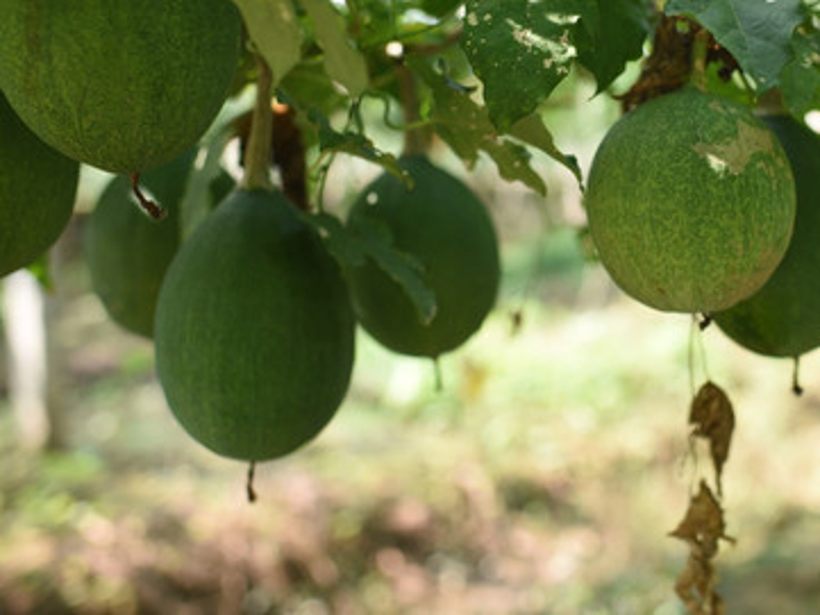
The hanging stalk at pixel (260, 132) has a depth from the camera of 836 mm.
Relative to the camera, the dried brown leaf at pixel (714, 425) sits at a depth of 820 mm.
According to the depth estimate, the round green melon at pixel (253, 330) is 768 mm from the camera.
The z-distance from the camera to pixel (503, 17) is 673 mm.
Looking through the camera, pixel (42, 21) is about 633 mm away.
